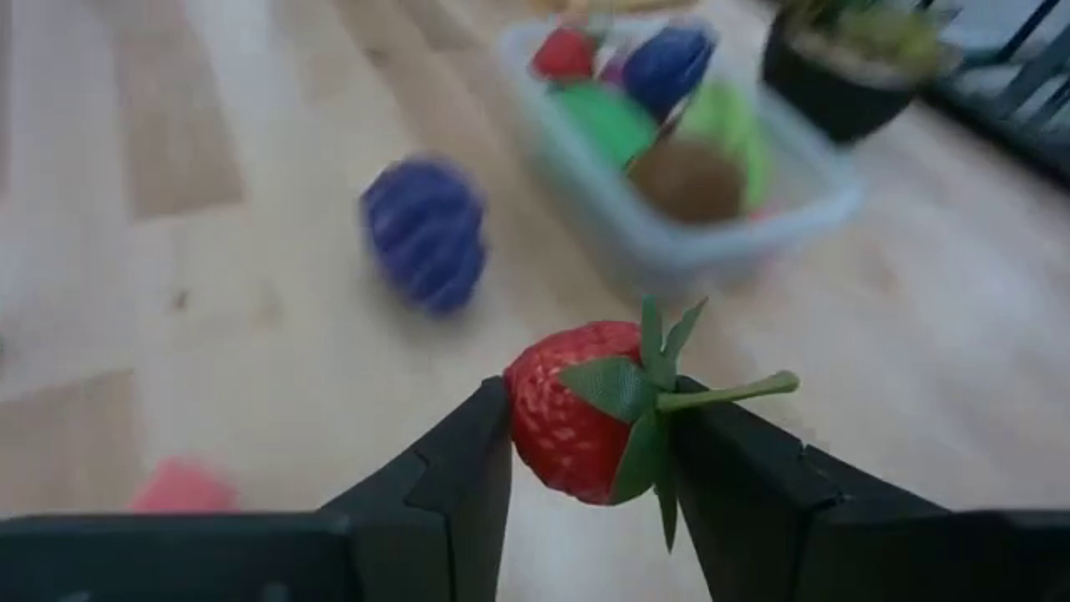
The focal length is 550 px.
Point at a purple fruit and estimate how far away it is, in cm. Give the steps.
Pixel: (422, 206)
Opposite edges: (396, 165), (466, 304)
Span in pixels = √((466 − 396)² + (304 − 165)²) = 156 px
True span ≈ 6.0 cm
Distance from the camera = focal length × true span / span in pixels = 550 × 6.0 / 156 = 21.2 cm
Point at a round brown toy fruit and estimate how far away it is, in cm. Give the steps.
Pixel: (689, 183)
Opposite edges: (627, 173), (743, 189)
Span in pixels = √((743 − 627)² + (189 − 173)²) = 117 px
True span ≈ 4.6 cm
Distance from the camera = focal length × true span / span in pixels = 550 × 4.6 / 117 = 21.6 cm
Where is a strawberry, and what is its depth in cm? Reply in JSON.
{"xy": [592, 378], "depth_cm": 8.6}
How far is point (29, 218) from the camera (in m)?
0.222
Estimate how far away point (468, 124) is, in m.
0.315
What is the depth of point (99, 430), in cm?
17.4
